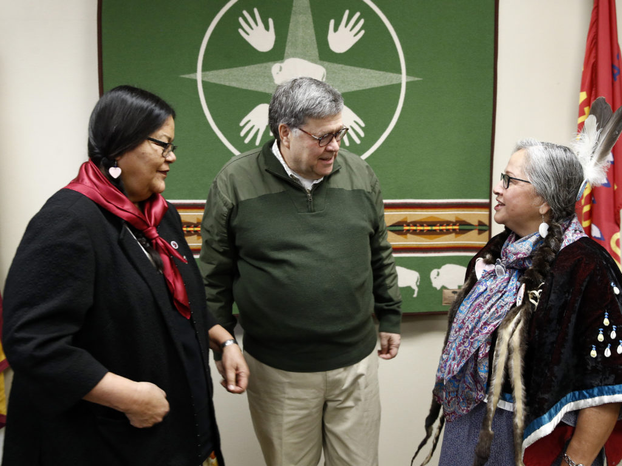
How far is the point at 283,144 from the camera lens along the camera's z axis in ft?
5.67

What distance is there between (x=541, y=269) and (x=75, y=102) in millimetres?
1935

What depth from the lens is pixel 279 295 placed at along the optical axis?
167cm

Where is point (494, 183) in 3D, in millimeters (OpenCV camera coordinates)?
(864, -233, 2422)

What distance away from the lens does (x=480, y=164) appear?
2361 millimetres

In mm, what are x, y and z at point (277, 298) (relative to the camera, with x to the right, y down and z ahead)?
(-107, 214, 1672)

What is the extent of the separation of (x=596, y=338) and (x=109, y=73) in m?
1.99

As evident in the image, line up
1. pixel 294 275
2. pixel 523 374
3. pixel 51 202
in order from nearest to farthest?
pixel 51 202 < pixel 523 374 < pixel 294 275

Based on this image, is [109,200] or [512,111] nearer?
[109,200]

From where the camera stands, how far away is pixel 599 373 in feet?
4.27

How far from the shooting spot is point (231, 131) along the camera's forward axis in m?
2.24

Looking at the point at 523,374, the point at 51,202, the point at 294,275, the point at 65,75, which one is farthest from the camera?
the point at 65,75

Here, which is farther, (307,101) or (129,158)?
(307,101)

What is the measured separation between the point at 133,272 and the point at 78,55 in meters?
1.48

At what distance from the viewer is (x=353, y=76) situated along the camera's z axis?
2262 millimetres

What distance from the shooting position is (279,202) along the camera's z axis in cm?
171

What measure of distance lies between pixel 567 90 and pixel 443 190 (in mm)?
792

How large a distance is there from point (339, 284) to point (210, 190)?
55 cm

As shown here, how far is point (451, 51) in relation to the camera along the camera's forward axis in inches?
90.3

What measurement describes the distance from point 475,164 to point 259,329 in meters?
1.29

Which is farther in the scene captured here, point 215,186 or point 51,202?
point 215,186

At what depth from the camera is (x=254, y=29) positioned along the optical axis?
2.20 m

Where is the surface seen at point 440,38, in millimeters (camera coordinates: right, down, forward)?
(575, -863, 2283)
